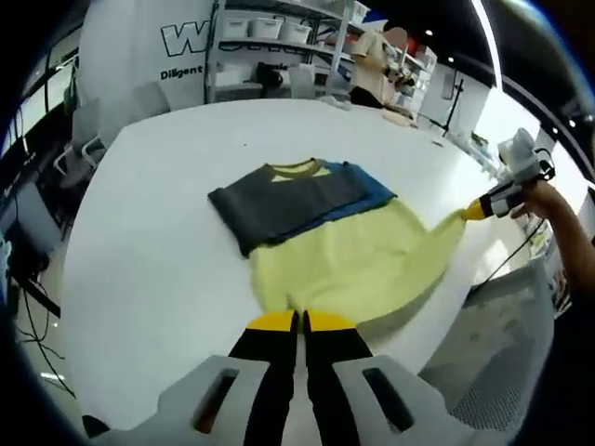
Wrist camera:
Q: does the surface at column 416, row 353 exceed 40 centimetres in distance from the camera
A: no
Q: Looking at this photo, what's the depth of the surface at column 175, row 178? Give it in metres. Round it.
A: approx. 0.35 metres
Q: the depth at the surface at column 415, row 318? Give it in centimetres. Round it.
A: approx. 22 centimetres
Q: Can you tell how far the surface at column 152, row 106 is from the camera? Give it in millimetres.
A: approx. 1140 millimetres
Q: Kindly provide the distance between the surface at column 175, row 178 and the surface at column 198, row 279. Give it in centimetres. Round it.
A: approx. 25 centimetres
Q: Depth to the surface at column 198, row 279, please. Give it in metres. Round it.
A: approx. 0.22 metres
